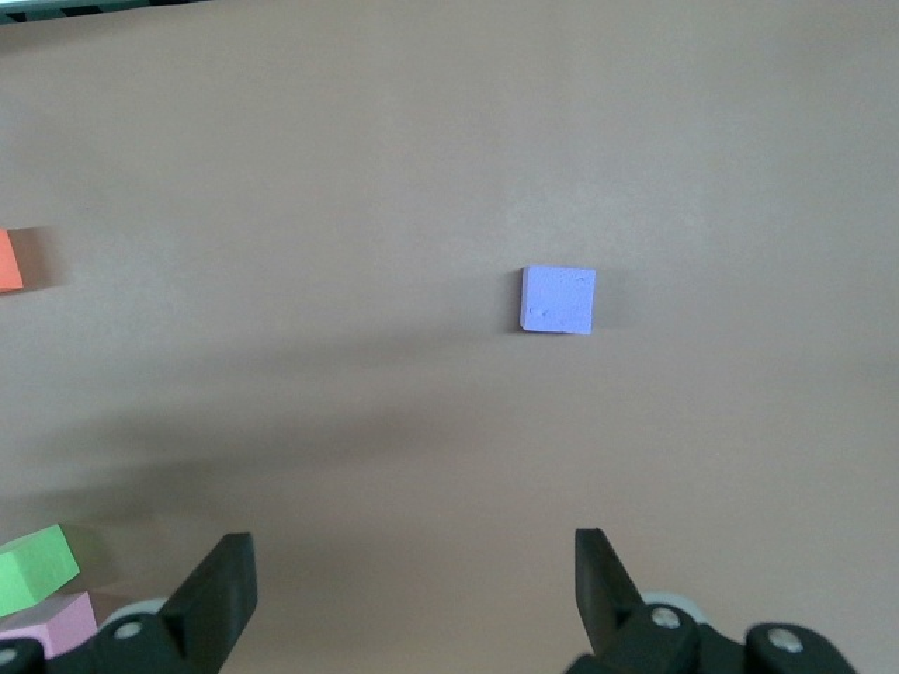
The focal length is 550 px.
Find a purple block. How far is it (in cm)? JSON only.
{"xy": [556, 294], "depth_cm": 48.7}
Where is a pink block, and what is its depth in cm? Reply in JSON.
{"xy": [61, 624], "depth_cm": 56.9}
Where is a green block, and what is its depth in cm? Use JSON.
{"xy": [38, 565], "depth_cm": 55.8}
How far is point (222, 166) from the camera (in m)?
0.55
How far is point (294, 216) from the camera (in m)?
0.55
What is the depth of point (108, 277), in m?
0.57
